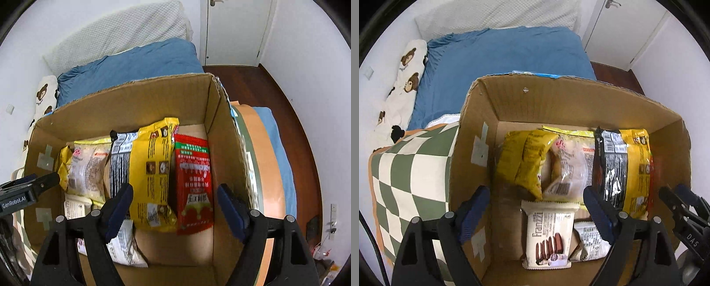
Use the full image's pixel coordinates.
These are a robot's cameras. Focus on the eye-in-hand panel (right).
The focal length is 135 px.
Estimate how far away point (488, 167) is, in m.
0.17
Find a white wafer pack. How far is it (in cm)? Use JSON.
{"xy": [550, 236], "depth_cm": 14.7}
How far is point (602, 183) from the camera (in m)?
0.17
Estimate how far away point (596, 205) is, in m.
0.08
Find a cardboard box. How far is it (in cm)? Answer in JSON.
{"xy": [556, 101], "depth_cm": 14.8}
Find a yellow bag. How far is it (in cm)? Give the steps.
Pixel: (521, 161)
Edges: (518, 185), (532, 130)
Size in pixels = √((532 − 518)² + (185 − 130)²) = 57 px
Physical size ≈ 6.8 cm
Depth = focal length × physical size ÷ size in pixels = 135 × 6.8 ÷ 57 = 16.1 cm
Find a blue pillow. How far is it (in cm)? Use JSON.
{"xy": [508, 53], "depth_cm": 68.8}
